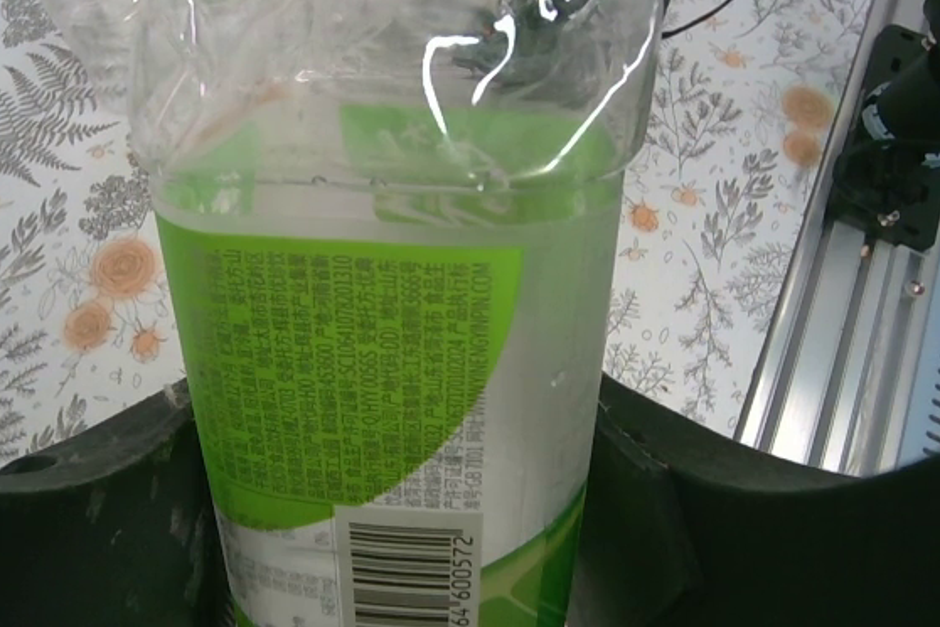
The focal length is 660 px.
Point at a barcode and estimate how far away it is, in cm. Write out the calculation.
Position in the image: (411, 575)
Edges: (342, 584), (477, 584)
Span in the image = 477 - 342 = 135 px
Real span ~ 1.6 cm
Distance from the camera = focal length * real span / span in the image = 660 * 1.6 / 135 = 7.8 cm
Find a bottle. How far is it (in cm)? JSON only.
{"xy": [393, 83], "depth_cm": 6.2}
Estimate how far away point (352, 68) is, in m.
0.06
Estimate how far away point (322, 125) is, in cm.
6.2
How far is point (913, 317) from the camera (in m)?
0.43
